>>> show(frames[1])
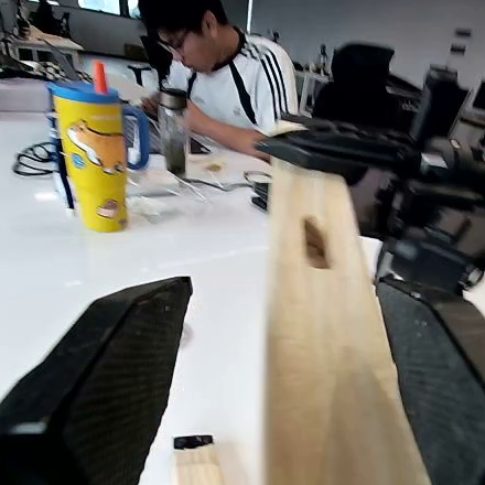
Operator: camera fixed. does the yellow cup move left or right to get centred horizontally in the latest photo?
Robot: right
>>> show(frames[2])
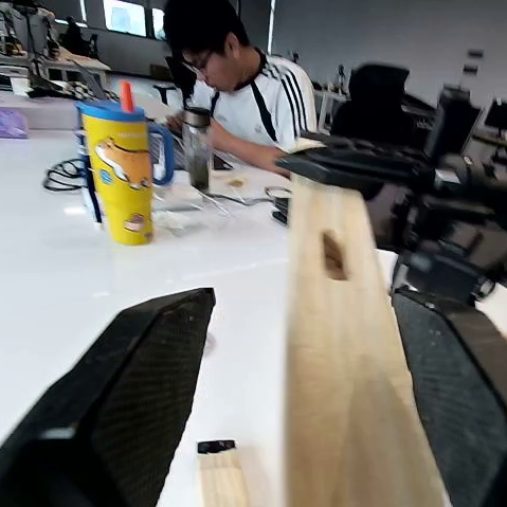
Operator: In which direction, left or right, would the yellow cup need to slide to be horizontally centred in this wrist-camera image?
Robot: right
